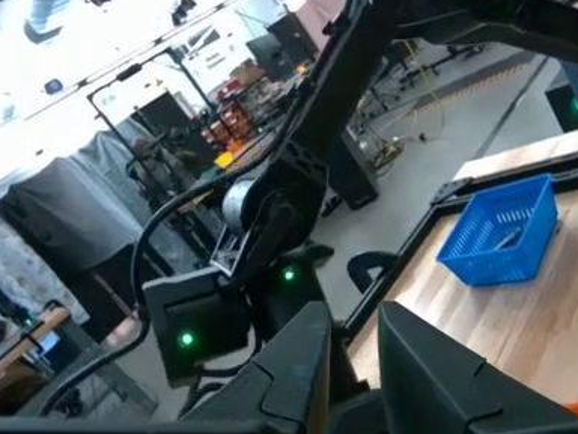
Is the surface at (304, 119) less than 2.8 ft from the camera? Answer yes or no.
yes
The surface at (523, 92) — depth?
approx. 12.1 ft
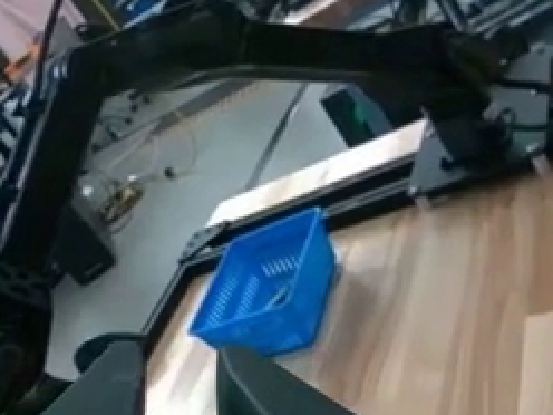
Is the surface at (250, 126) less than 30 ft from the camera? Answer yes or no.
yes
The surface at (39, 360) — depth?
approx. 1.3 ft
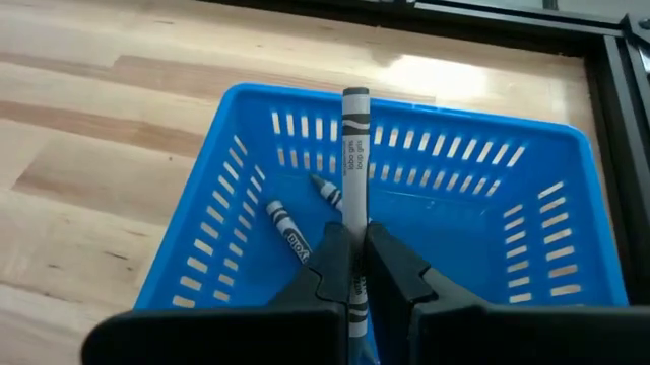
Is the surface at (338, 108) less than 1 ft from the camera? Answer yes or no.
yes
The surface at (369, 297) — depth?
approx. 0.3 ft
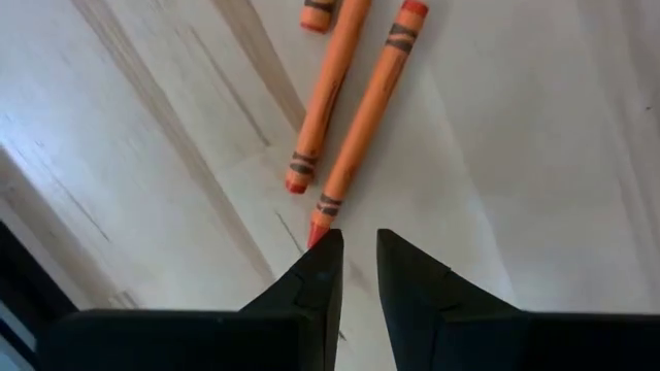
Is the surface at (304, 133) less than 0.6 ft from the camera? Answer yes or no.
yes
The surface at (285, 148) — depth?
approx. 0.4 ft
